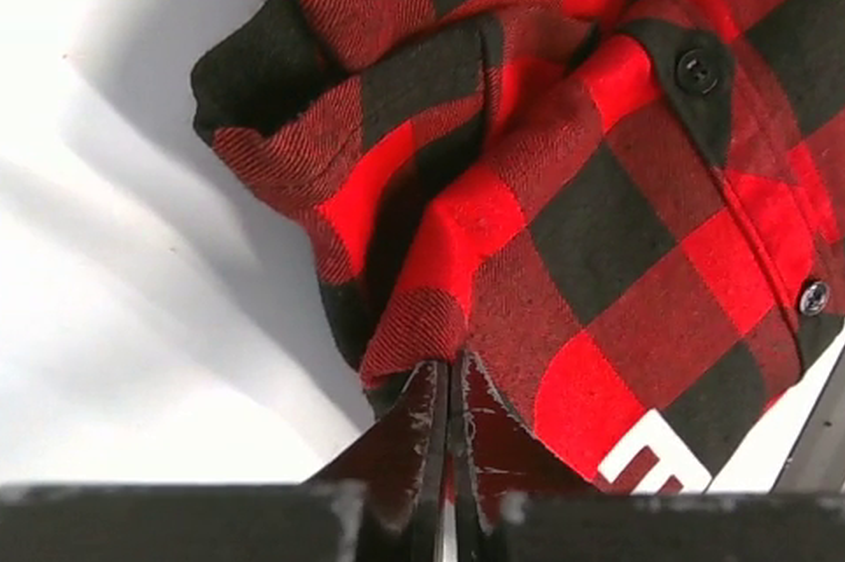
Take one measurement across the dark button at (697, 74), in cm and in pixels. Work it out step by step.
Real span ≈ 1.2 cm
Opposite edges: (697, 49), (697, 93)
Span in pixels = 93 − 49 = 44 px
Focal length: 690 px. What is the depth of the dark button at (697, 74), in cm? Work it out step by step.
Distance from the camera = focal length × real span ÷ span in pixels = 690 × 1.2 ÷ 44 = 18.8 cm
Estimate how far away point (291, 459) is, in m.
0.182
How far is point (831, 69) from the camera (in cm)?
20.7
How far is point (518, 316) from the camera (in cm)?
17.5
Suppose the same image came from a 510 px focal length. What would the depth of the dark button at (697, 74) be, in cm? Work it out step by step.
Distance from the camera = focal length × real span ÷ span in pixels = 510 × 1.2 ÷ 44 = 13.9 cm
